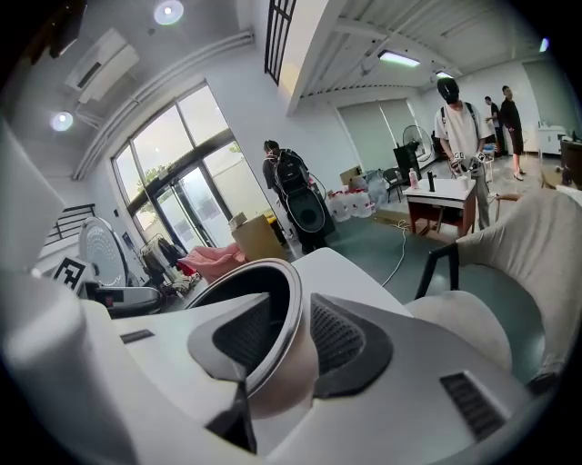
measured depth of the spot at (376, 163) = 2938 millimetres
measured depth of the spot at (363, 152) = 2821 millimetres
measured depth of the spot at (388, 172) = 2615 millimetres
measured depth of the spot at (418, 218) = 1116 millimetres
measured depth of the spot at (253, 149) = 2478 millimetres
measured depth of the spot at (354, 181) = 2727 millimetres
